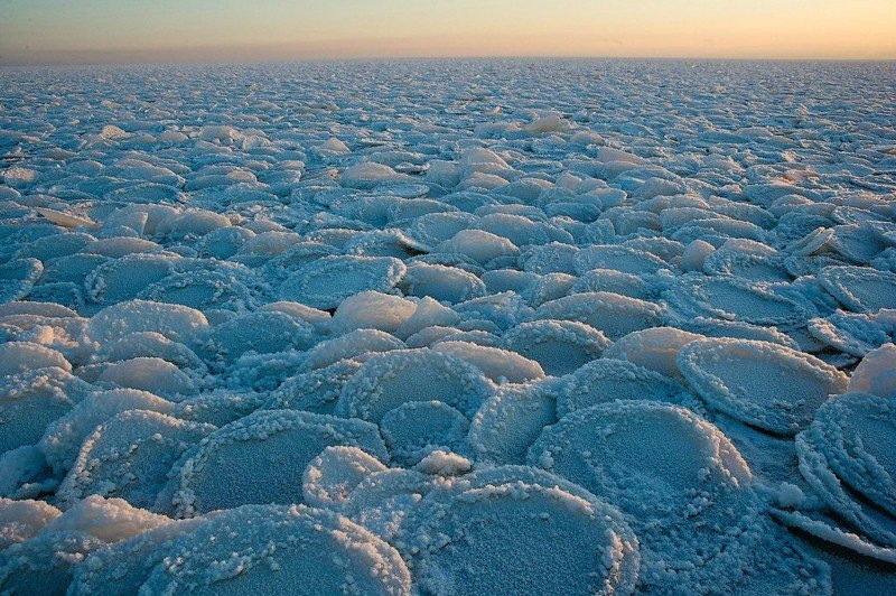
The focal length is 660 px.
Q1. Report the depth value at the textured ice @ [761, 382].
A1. 2.38 m

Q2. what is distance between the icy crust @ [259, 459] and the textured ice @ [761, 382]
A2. 1.77 m

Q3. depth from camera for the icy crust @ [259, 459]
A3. 2.06 m

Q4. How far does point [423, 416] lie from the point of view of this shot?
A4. 2.24 m

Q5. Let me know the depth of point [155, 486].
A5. 2.01 m

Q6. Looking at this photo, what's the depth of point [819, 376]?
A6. 2.40 m

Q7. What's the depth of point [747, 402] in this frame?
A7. 2.29 m

